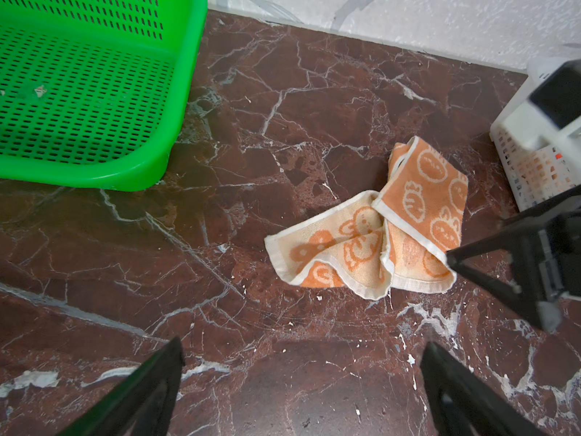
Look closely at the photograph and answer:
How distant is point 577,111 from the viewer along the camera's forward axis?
0.145 metres

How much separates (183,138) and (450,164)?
14.70 inches

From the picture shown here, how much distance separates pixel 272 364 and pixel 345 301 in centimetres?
10.3

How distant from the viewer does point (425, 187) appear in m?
0.328

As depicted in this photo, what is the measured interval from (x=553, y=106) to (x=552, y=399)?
1.173 ft

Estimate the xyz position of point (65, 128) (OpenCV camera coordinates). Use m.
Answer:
(-0.255, -0.096, 0.290)

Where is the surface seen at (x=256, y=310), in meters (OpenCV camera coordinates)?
(-0.036, 0.094, 0.270)

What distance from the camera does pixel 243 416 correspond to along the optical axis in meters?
0.239

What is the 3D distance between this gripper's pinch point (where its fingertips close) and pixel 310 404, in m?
0.204

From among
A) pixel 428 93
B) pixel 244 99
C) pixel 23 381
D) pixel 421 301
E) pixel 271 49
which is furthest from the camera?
pixel 428 93

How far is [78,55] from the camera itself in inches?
12.50

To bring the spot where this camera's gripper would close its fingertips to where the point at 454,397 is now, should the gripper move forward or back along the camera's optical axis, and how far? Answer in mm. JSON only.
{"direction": "back", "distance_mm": 21}

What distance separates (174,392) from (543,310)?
0.698 ft

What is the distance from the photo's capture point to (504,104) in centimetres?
46.1

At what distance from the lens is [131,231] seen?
0.273m

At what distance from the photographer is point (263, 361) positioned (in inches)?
10.08

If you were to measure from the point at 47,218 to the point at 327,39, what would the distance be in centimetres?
45.7

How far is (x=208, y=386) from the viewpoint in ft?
0.794

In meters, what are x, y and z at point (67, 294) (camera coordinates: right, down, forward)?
(-0.213, 0.069, 0.245)

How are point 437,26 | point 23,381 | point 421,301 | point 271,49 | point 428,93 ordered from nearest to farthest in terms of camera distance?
point 23,381 → point 421,301 → point 271,49 → point 428,93 → point 437,26

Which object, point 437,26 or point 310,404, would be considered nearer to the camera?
point 310,404

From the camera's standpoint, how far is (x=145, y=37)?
0.331 metres

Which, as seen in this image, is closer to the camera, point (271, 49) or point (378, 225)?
point (378, 225)

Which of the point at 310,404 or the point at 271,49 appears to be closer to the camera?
the point at 310,404

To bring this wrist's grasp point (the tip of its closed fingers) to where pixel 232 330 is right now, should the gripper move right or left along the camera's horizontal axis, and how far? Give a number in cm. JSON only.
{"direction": "left", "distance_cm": 6.3}

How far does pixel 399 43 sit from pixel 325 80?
223mm

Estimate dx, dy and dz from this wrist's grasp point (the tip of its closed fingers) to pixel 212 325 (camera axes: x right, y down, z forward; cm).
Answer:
(-8.3, 5.4, 16.4)
